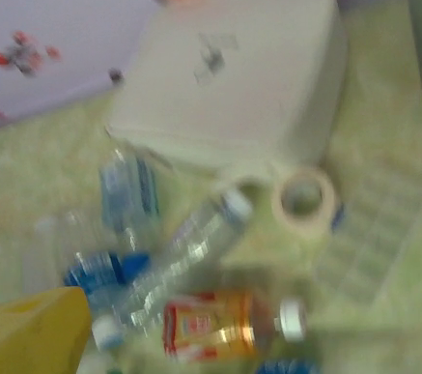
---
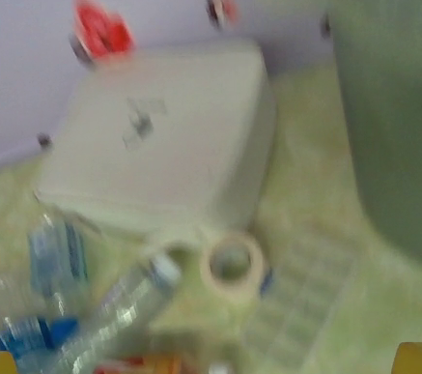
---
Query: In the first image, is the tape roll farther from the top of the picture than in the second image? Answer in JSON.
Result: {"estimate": "no"}
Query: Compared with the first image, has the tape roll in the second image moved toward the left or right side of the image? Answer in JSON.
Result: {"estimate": "left"}
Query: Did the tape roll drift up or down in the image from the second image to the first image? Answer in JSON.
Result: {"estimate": "up"}
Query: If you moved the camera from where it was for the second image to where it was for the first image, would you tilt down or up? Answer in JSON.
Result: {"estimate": "down"}
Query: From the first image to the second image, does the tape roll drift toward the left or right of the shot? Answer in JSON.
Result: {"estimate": "left"}
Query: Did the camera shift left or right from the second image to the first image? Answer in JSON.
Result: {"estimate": "left"}
